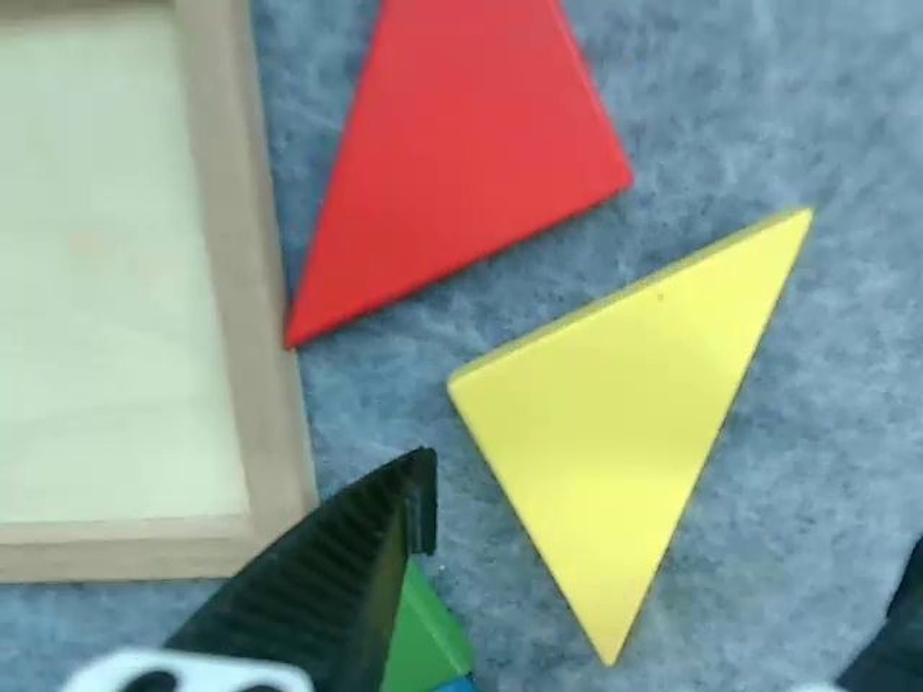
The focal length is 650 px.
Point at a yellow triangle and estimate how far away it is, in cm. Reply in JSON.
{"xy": [635, 418], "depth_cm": 11.5}
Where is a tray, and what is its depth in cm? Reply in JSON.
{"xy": [232, 216], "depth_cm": 11.2}
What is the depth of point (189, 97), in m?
0.109
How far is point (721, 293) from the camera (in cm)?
10.9
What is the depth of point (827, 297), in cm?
11.8
